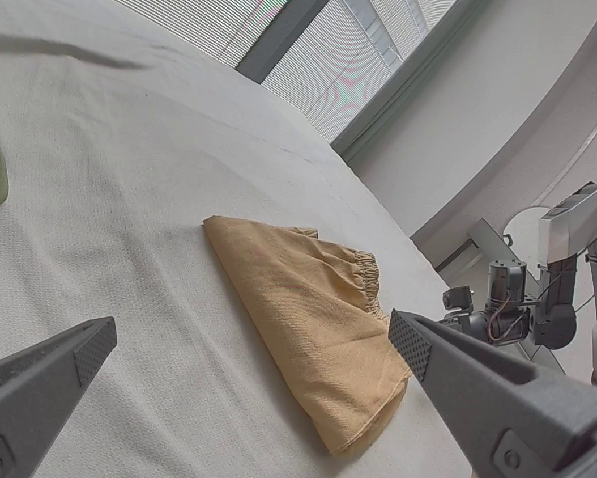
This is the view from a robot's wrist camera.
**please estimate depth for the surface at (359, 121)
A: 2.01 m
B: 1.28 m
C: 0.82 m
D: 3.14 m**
A

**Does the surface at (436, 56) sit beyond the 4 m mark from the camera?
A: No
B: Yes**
A

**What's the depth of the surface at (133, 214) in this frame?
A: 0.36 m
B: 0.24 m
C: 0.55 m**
B

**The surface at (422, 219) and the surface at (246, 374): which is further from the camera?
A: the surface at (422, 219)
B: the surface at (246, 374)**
A

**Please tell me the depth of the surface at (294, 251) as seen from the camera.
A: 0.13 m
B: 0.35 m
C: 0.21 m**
B

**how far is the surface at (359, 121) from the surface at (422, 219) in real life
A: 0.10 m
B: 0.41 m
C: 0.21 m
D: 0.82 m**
D

